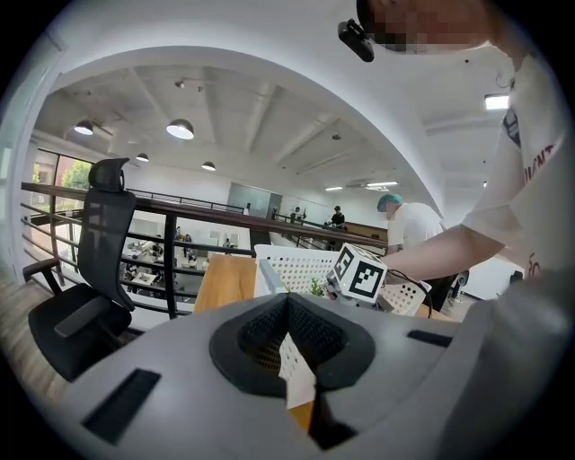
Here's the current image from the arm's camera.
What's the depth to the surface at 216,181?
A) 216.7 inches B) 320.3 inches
A) 216.7 inches

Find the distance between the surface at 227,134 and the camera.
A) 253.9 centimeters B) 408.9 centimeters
B) 408.9 centimeters

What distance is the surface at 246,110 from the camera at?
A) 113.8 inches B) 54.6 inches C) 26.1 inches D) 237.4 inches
A) 113.8 inches

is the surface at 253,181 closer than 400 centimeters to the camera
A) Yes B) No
B) No

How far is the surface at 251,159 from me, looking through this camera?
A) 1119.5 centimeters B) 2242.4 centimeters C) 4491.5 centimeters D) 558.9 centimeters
D) 558.9 centimeters

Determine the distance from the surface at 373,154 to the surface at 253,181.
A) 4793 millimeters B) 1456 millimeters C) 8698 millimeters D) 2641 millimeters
A) 4793 millimeters

